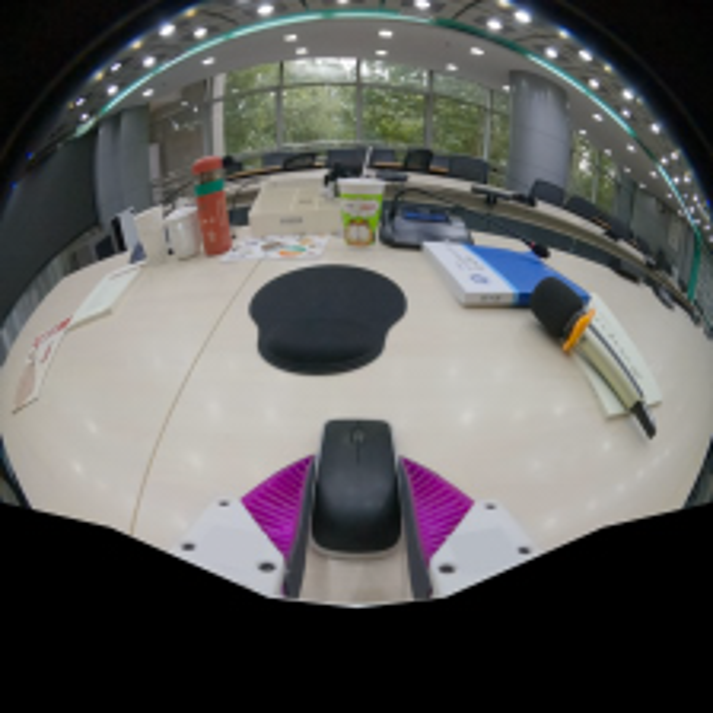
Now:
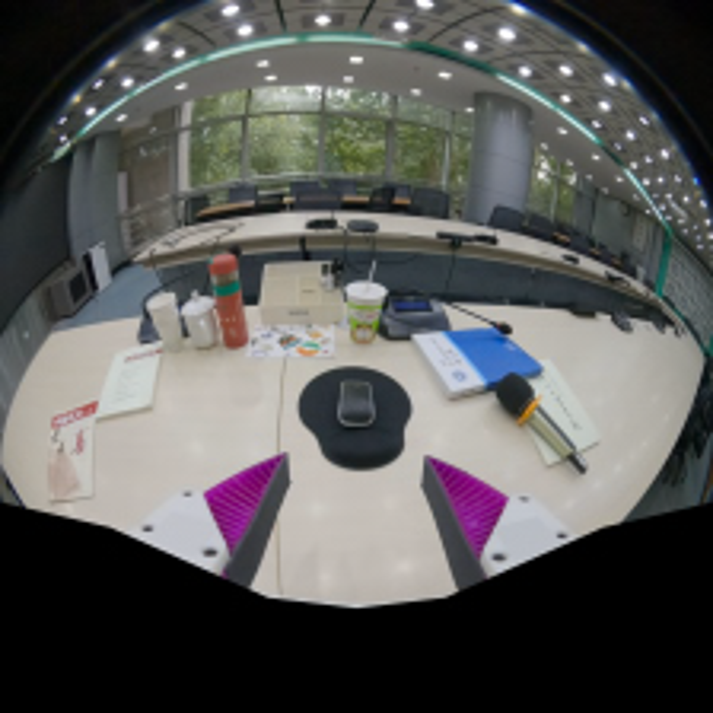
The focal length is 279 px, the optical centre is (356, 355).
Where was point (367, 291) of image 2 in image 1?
[362, 181]
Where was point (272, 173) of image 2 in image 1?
[308, 143]
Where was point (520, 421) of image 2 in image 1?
[566, 347]
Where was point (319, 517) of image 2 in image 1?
[218, 432]
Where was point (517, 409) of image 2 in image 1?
[561, 329]
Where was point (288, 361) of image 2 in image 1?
[263, 261]
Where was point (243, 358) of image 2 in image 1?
[218, 262]
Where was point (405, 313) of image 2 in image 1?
[417, 222]
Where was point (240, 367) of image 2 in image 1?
[210, 269]
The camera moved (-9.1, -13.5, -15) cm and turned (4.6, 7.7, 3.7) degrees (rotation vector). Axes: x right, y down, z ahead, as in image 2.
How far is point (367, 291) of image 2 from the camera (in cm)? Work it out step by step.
Same point in image 1: (362, 181)
Lens distortion: too large to triangulate
Estimated depth ~ 60.4 cm
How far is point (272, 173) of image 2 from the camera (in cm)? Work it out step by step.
Same point in image 1: (308, 143)
Lens distortion: too large to triangulate
Estimated depth ~ 399.7 cm
